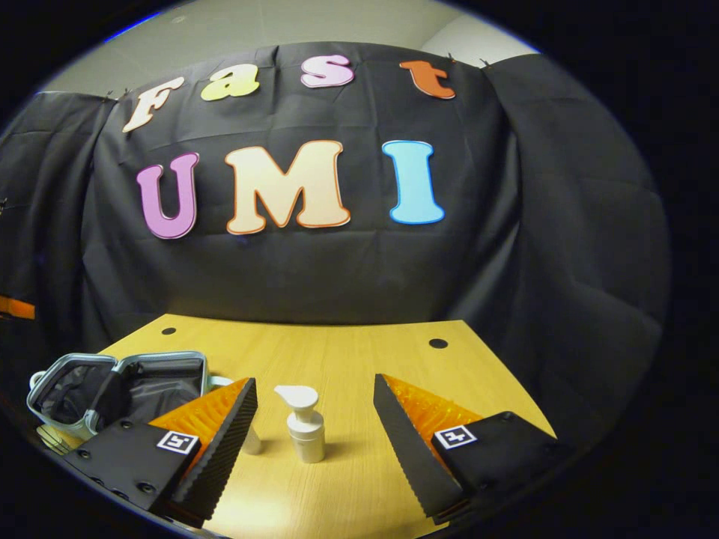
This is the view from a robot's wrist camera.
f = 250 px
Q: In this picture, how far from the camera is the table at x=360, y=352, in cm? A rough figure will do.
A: 60 cm
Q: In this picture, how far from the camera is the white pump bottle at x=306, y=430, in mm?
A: 214 mm
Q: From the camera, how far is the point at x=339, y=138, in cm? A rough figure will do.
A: 66 cm
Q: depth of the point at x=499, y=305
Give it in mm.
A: 831 mm
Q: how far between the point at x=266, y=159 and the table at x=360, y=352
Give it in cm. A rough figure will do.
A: 68 cm
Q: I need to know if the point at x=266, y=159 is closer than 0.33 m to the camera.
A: No
